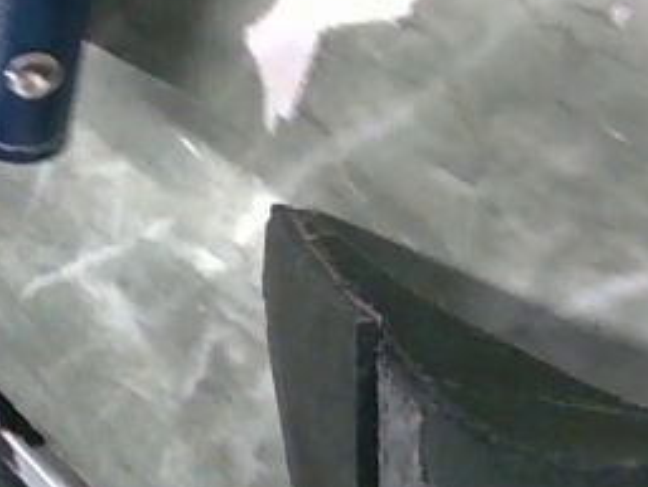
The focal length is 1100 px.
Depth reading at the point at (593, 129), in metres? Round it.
0.12

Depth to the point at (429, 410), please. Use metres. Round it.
0.08

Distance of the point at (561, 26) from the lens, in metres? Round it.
0.12

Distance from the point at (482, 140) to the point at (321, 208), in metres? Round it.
0.03

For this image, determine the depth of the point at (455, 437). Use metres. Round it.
0.08

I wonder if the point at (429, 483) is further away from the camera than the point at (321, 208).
No

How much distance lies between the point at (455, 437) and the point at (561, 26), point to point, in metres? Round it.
0.06

